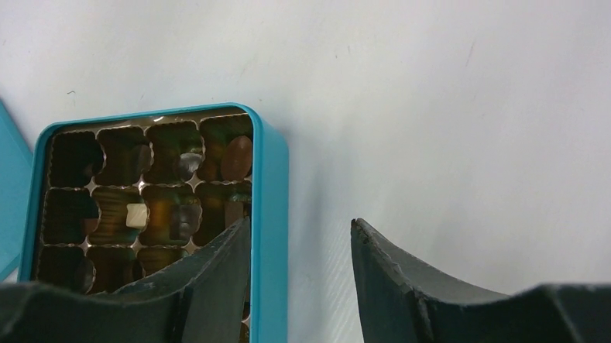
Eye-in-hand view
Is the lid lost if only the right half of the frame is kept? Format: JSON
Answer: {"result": "yes"}
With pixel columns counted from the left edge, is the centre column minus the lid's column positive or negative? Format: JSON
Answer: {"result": "positive"}
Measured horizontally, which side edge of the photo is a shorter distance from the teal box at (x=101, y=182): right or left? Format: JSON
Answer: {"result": "left"}
